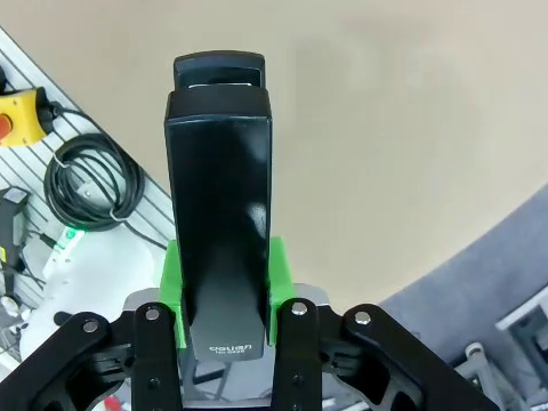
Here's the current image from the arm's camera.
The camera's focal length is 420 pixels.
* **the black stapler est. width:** 25 mm
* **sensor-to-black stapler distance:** 107 mm
